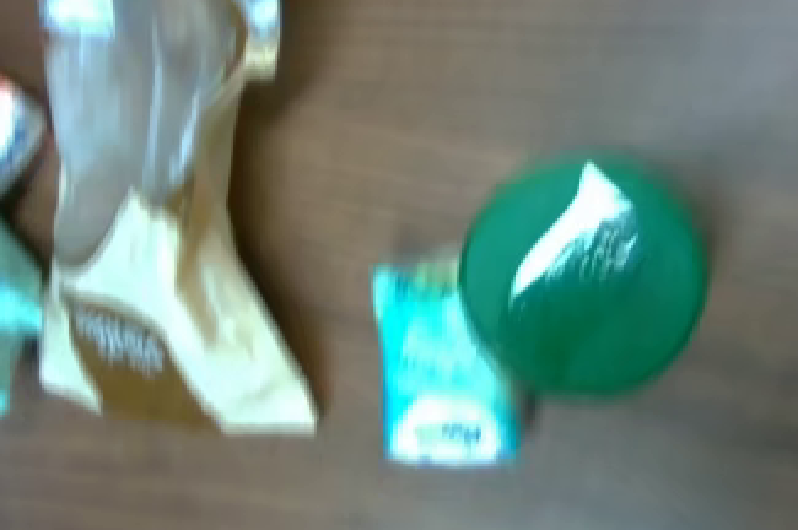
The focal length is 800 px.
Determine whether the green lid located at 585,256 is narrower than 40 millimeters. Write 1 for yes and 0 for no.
0
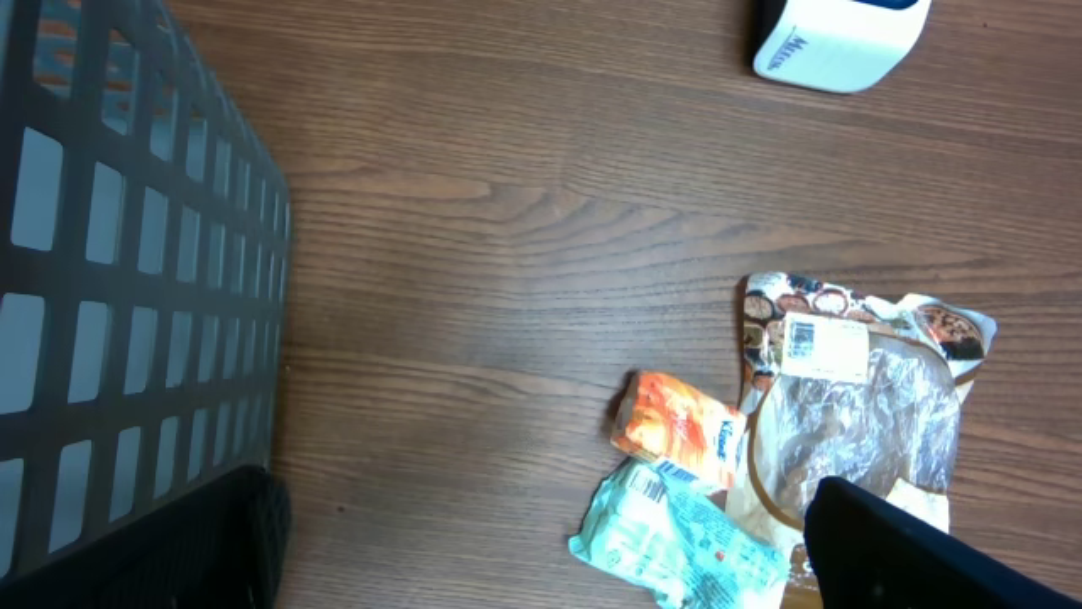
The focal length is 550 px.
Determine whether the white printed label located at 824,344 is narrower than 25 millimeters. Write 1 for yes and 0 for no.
0
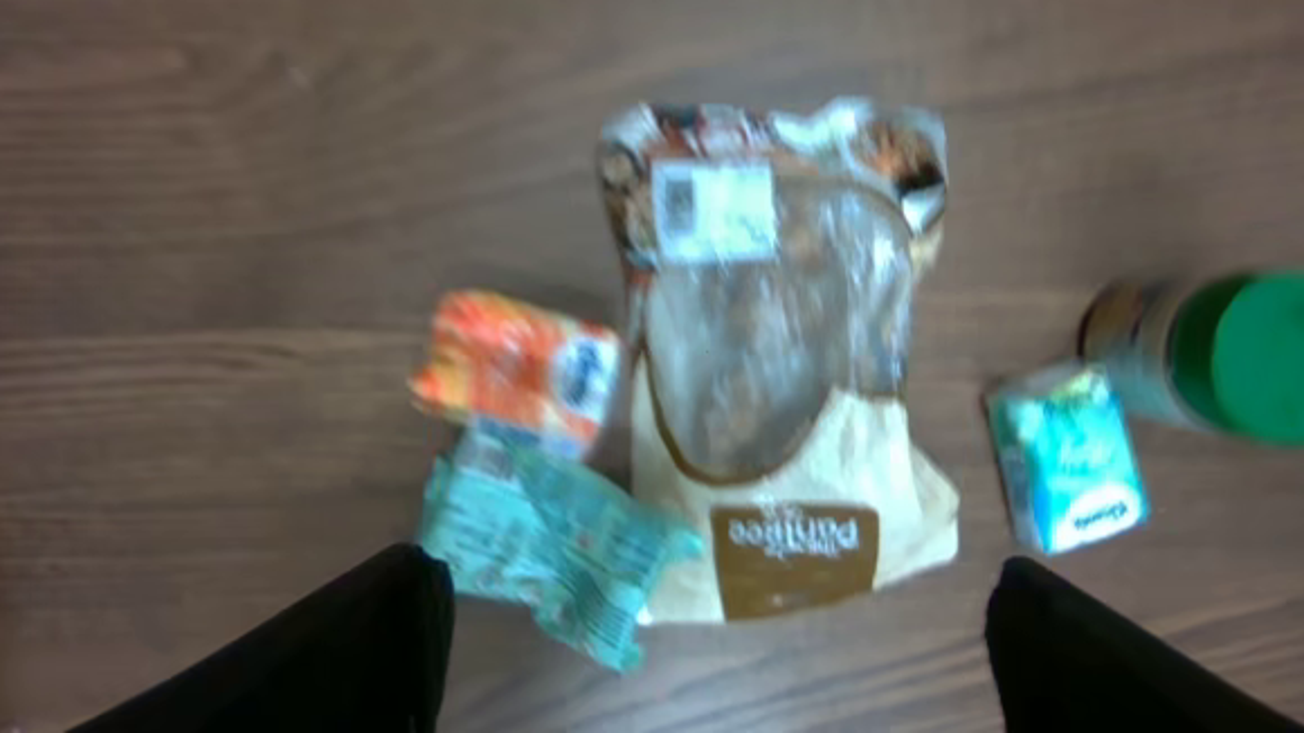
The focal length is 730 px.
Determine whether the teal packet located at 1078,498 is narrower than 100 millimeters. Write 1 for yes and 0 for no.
1
